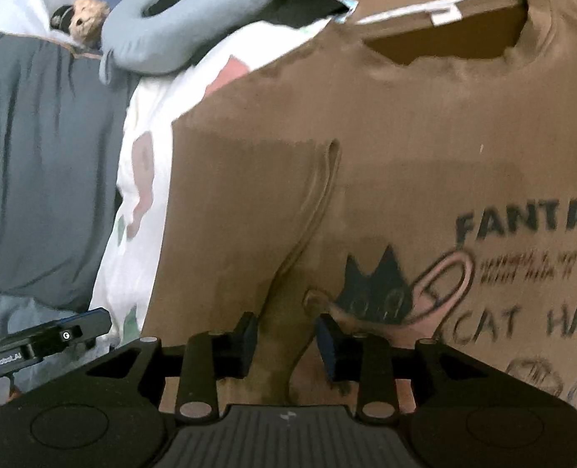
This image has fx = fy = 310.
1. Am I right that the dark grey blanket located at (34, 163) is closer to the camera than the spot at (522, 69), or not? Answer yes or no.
no
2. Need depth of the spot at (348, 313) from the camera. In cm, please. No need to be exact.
15 cm
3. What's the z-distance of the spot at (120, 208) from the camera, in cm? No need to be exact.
41 cm
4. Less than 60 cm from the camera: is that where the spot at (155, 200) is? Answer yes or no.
yes
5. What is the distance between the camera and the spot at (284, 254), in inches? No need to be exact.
7 in
